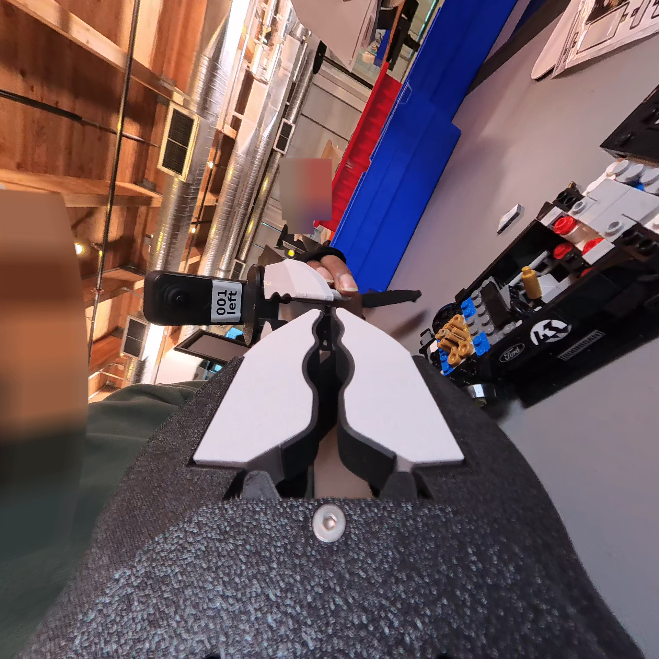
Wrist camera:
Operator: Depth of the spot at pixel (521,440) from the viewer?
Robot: About 12.3 centimetres.
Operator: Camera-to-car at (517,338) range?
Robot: About 11.6 centimetres.
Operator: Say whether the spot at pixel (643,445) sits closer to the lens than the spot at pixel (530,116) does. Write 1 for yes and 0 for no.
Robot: 1
